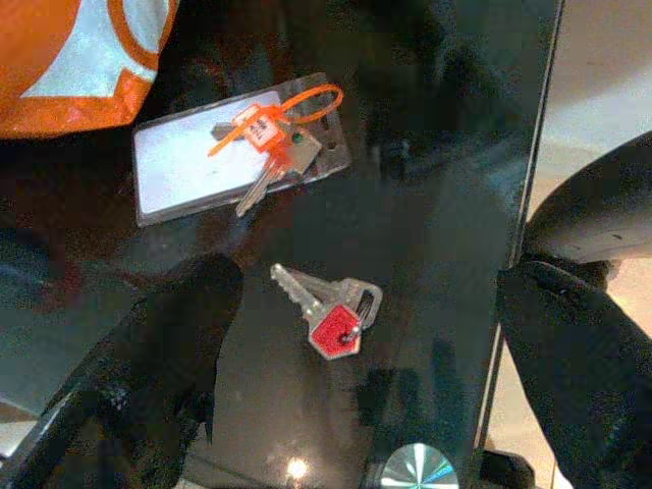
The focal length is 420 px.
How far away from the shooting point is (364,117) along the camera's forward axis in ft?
0.723

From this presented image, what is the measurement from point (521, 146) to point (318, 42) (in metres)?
0.126

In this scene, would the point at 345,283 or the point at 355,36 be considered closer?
the point at 345,283

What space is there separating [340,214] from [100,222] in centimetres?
12.9

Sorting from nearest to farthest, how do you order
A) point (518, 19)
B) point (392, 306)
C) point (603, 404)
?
1. point (603, 404)
2. point (392, 306)
3. point (518, 19)

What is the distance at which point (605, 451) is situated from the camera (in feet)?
0.209

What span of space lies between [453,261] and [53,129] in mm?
199

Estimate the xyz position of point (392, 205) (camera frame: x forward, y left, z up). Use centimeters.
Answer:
(20.6, -3.1, 2.0)

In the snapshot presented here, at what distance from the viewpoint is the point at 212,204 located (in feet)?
0.691

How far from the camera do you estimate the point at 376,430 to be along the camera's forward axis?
0.180 metres

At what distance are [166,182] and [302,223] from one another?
75 millimetres

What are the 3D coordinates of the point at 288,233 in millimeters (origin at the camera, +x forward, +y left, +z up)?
(207, 20, 6)

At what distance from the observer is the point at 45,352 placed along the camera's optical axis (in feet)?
0.678

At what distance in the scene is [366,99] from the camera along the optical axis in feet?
0.733

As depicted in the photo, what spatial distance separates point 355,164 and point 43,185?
0.174 m

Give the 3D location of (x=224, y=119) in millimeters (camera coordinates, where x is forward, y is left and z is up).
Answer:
(222, 56, 67)

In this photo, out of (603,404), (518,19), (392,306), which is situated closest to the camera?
(603,404)

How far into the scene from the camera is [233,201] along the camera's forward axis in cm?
21.0

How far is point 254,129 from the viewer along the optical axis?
0.687 feet

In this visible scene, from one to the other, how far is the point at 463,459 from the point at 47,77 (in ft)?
0.818

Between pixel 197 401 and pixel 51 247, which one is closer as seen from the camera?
pixel 197 401

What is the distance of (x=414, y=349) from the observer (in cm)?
18.7

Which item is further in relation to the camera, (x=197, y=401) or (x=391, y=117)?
(x=391, y=117)
